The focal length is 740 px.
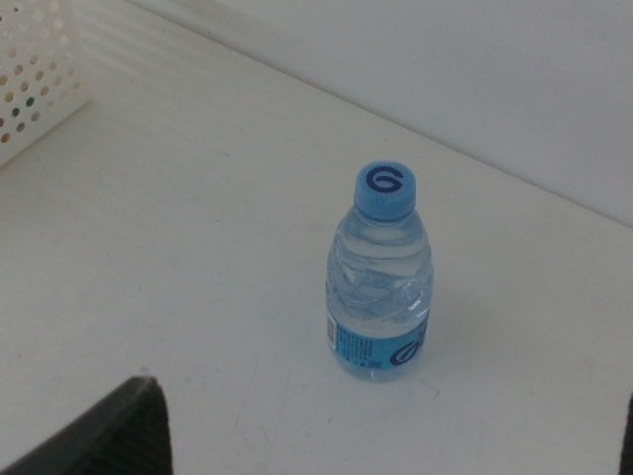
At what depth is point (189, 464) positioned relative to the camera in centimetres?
45.3

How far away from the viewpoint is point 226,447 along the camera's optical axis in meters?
0.460

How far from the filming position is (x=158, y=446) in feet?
0.375

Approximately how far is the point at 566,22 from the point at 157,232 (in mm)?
334

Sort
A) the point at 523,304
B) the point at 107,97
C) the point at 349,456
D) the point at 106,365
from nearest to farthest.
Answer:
the point at 349,456
the point at 106,365
the point at 523,304
the point at 107,97

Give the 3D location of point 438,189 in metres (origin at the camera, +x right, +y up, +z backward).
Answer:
(0.101, 0.039, -0.611)

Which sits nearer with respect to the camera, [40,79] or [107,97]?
[40,79]

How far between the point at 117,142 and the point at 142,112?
1.63 inches

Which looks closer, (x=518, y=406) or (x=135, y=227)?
(x=518, y=406)

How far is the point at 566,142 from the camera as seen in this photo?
0.571 m

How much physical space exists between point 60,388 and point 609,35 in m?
0.429

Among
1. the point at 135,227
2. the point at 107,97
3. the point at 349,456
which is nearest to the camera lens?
the point at 349,456

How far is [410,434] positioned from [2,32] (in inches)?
15.92

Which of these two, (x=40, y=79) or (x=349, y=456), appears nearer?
(x=349, y=456)

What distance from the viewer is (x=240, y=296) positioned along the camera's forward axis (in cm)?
53.5

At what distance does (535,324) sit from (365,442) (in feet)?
0.504

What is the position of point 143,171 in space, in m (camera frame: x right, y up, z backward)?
(-0.141, 0.054, -0.617)

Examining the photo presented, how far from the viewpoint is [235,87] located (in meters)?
0.690

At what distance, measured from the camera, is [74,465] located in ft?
0.293

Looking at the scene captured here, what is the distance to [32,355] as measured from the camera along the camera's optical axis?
0.501 metres

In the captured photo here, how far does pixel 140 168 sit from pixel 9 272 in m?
0.133

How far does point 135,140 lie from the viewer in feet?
2.102

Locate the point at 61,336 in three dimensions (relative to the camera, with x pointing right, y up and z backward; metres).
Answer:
(-0.172, -0.067, -0.511)
